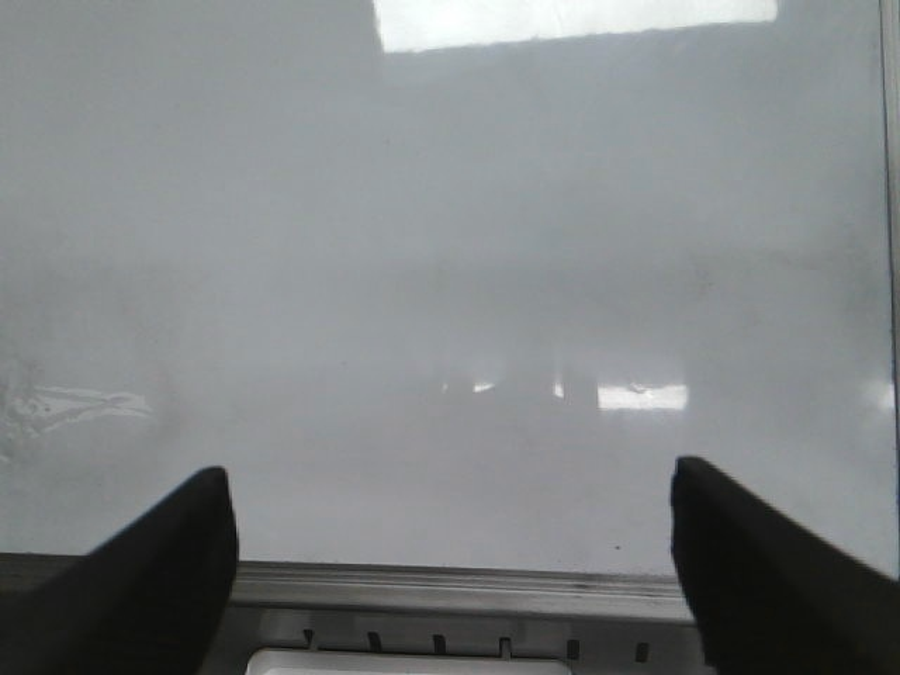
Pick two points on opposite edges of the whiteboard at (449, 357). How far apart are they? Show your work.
Real span ≈ 23.1 cm
Endpoints: (449, 49), (449, 564)
Span in pixels = 564 − 49 = 515 px
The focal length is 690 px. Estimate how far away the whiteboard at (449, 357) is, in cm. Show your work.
Distance = focal length × real span ÷ span in pixels = 690 × 23.1 ÷ 515 = 30.9 cm
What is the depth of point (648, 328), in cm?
30.3
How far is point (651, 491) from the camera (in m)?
0.301
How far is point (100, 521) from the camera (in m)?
0.328
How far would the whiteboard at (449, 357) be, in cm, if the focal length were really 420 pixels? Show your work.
Distance = focal length × real span ÷ span in pixels = 420 × 23.1 ÷ 515 = 18.8 cm
